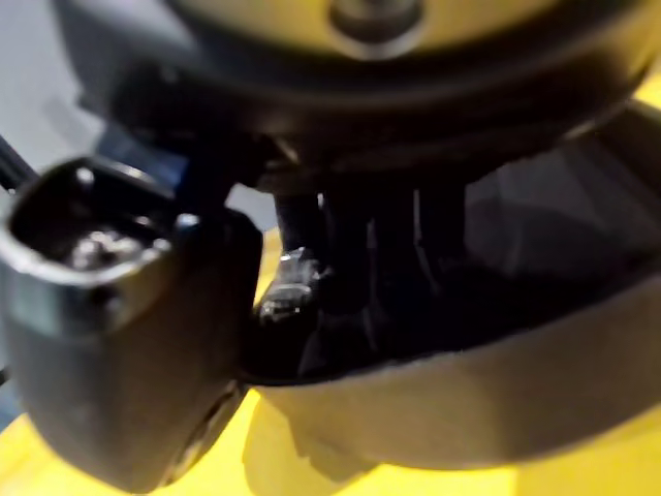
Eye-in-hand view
1. Say the depth of the surface at (x=622, y=228).
13 cm
2. I'd like the distance from the camera to the surface at (x=607, y=300).
6 cm
3. How far off is the surface at (x=81, y=455) from the surface at (x=586, y=367)?
11 cm
4. What depth does the camera see the surface at (x=586, y=367) at?
7 cm
5. If you stretched a string from the surface at (x=96, y=471) straight to the surface at (x=607, y=300), how long would it be?
11 cm
6. How far off is the surface at (x=345, y=448) from whoever took this picture?
9 cm
7. Does the gap between the lens and the surface at (x=96, y=471) exceed 10 cm? Answer yes or no.
No
8. How far away does the surface at (x=81, y=455) sit from the point where this was shot?
6 cm
